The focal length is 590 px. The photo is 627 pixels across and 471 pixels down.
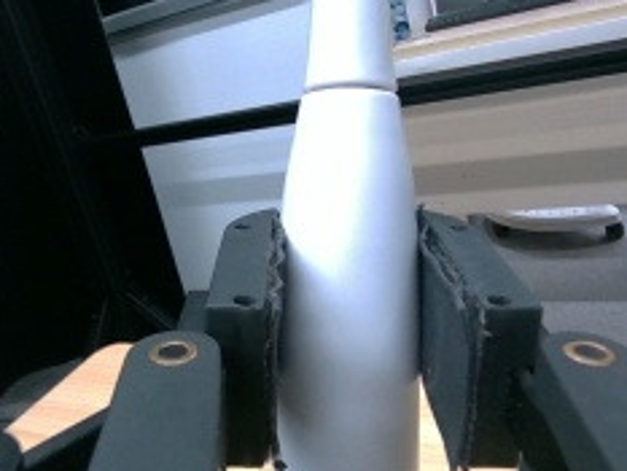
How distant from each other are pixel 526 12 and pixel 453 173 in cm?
39.1

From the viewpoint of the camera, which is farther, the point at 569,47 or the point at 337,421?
the point at 569,47

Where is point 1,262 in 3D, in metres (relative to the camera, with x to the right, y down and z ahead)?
(-0.724, 0.062, 1.330)

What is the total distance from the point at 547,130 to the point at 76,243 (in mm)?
1145

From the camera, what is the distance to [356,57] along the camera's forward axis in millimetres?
101

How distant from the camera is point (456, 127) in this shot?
1.273 m

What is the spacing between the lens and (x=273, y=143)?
143.6cm

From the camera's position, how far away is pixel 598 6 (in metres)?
1.133

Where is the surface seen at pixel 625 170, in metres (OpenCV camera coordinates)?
(0.625, -0.130, 1.185)

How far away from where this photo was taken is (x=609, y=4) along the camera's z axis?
1125mm

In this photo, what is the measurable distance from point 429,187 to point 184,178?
0.658 m

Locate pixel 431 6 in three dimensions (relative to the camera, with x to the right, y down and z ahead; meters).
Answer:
(0.350, -0.679, 1.728)

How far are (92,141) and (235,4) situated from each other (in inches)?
18.37

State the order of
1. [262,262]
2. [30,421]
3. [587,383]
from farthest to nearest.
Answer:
[30,421]
[262,262]
[587,383]

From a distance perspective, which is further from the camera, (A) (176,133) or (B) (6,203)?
(B) (6,203)

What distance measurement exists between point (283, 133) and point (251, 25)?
0.261m

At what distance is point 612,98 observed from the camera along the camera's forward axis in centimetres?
113.4

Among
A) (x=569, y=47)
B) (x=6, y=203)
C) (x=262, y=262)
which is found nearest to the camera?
(x=262, y=262)

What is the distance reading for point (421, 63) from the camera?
3.734 feet

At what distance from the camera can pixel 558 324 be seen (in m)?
1.367

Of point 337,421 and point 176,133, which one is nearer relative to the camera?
point 337,421

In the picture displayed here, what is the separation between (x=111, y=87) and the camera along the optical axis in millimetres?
1397

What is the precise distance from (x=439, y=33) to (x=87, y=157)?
0.896 m
